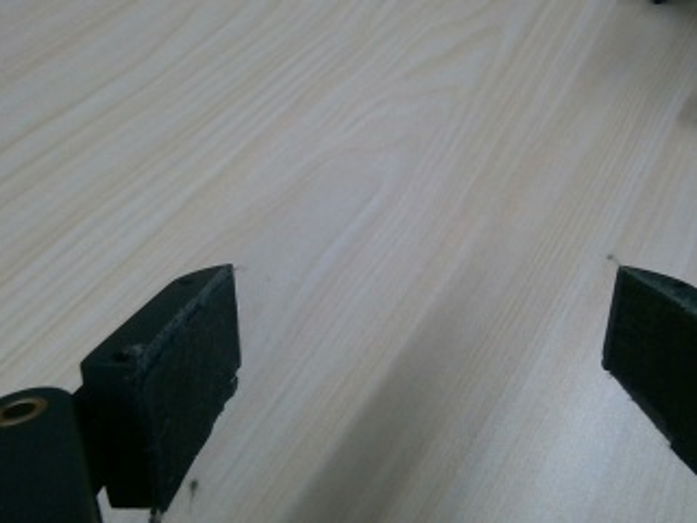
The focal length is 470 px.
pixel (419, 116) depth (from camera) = 22.0 cm
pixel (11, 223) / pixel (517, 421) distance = 20.4 cm
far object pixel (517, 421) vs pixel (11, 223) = Pixel (11, 223)
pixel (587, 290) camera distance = 17.9 cm
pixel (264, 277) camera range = 18.2 cm
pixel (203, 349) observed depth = 8.4 cm
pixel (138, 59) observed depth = 23.6 cm
